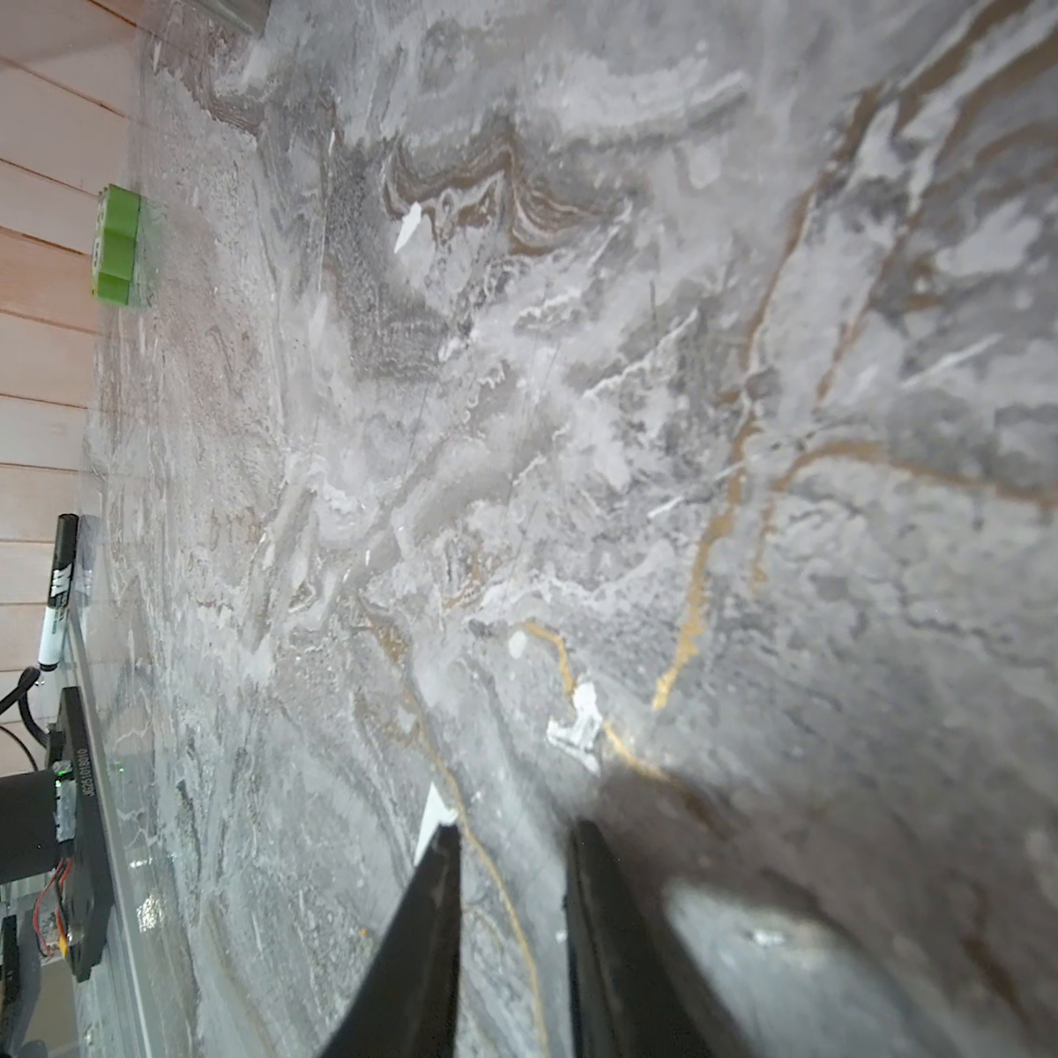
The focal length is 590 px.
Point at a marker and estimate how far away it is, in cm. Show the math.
Pixel: (53, 637)
Endpoints: (47, 671), (71, 513)
Apparent size = √((71 - 47)² + (671 - 513)²) = 160 px
True size ≈ 14.7 cm
Depth = focal length · true size / apparent size = 590 · 14.7 / 160 = 54.2 cm
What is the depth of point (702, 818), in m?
0.084
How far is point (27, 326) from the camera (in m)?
0.551
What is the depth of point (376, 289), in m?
0.160
